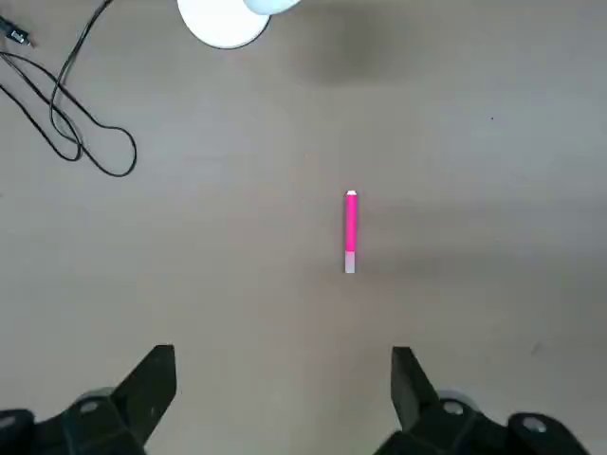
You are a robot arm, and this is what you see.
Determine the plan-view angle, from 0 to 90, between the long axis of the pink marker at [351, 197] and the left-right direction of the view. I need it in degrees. 89
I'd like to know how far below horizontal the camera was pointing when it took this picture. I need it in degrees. 82
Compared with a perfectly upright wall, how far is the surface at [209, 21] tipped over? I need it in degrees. 85
